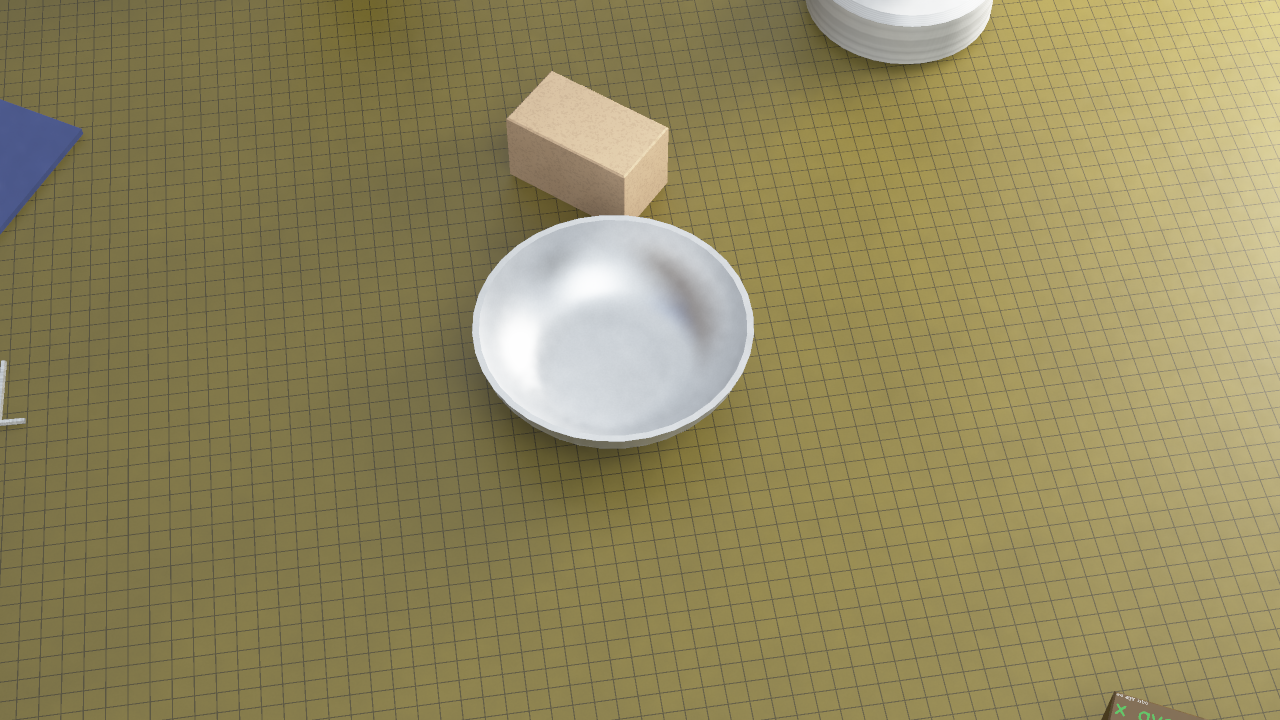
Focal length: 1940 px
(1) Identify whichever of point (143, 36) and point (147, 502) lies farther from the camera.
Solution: point (143, 36)
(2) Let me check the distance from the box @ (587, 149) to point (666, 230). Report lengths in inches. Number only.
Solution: 2.3
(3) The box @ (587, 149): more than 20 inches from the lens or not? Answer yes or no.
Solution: yes
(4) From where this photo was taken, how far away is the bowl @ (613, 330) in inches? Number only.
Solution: 35.8
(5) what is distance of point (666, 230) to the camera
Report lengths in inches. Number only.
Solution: 35.6
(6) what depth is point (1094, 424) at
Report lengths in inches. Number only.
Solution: 34.9
